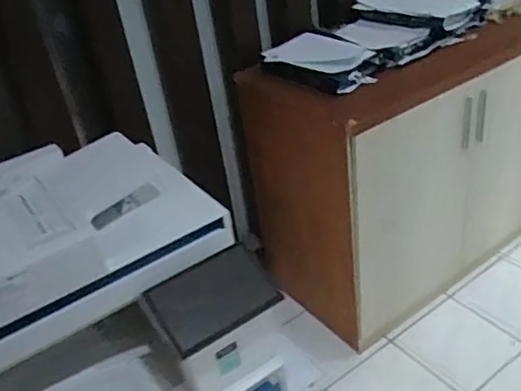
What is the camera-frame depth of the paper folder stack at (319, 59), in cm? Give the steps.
Edge pixels: (269, 49), (376, 81)
Real span across the line of sight ≈ 34.0 cm
Span in pixels = √((376 - 269)² + (81 - 49)²) = 112 px
Focal length ≈ 550 px
Depth = focal length × real span / span in pixels = 550 × 34.0 / 112 = 167.0 cm
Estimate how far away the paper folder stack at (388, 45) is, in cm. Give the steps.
Edge pixels: (333, 32), (426, 44)
Real span across the line of sight ≈ 29.6 cm
Span in pixels = √((426 - 333)² + (44 - 32)²) = 94 px
Depth = focal length × real span / span in pixels = 550 × 29.6 / 94 = 173.2 cm
